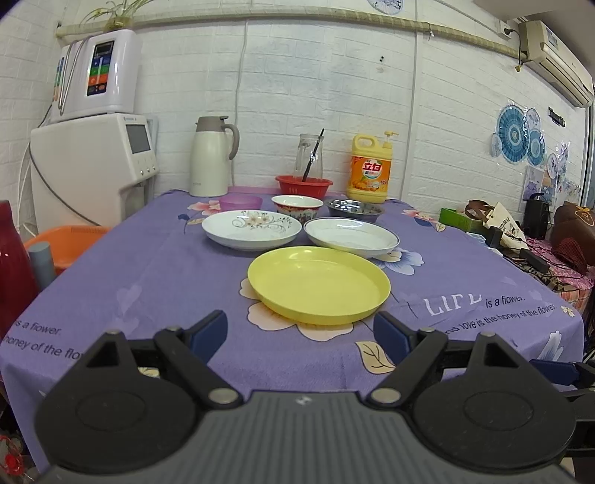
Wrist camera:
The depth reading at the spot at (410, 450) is 4 centimetres.
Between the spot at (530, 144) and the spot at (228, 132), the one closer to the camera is the spot at (228, 132).
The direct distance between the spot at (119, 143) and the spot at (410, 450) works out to 86 centimetres.
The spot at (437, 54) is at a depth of 87 centimetres.
